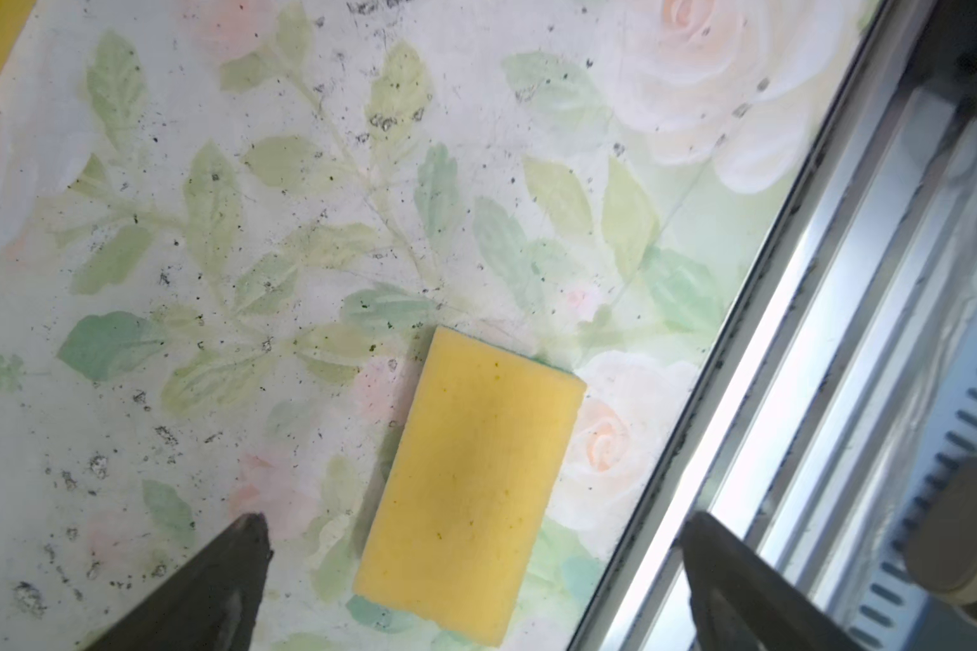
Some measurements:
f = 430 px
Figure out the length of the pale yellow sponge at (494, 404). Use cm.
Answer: Approximately 11 centimetres.
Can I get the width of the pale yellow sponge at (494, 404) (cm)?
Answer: Approximately 7 centimetres.
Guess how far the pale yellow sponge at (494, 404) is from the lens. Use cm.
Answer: Approximately 18 centimetres.
